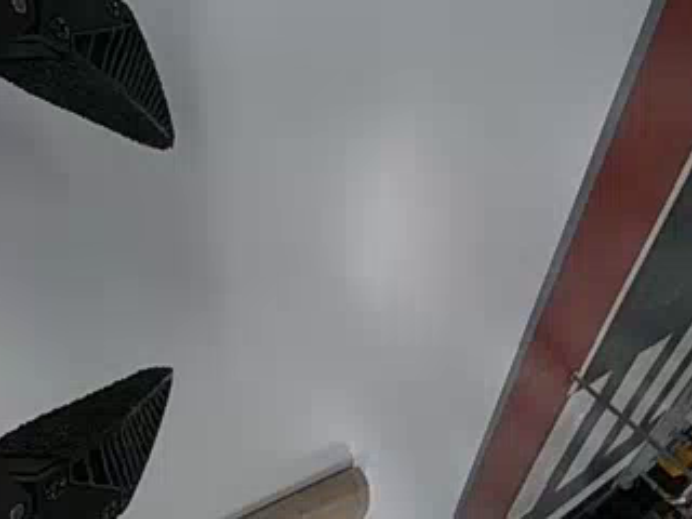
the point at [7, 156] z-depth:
20cm.
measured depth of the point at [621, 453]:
542cm.
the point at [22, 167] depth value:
20cm.
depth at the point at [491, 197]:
38cm.
